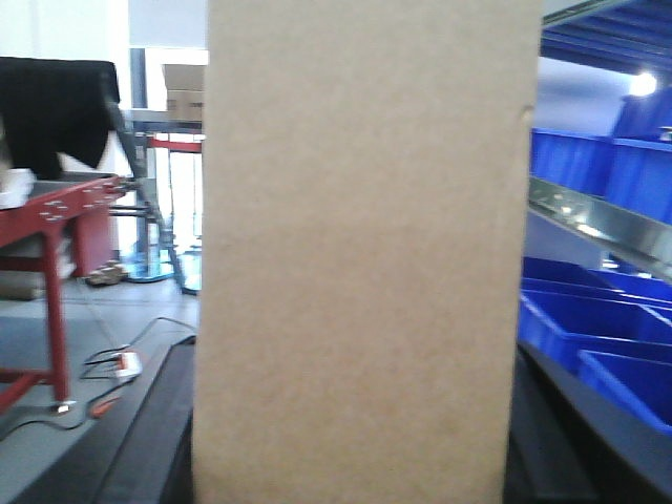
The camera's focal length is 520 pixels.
Find the distance between the spot at pixel (x=188, y=431) and the camera.
0.080m

What is the depth value of the spot at pixel (x=205, y=377)?
0.078m

Looking at this photo, what's the depth of the spot at pixel (x=211, y=299)?
0.075m

What's the depth of the spot at pixel (x=413, y=488) in this frame?
0.079m

Give the 3D distance separating the spot at pixel (x=211, y=299) and the spot at pixel (x=149, y=408).
0.022m

Report the depth value at the spot at pixel (x=149, y=408).
0.082m

How much distance lies between the spot at pixel (x=413, y=488) and the spot at pixel (x=205, y=377), point to point?
0.035m

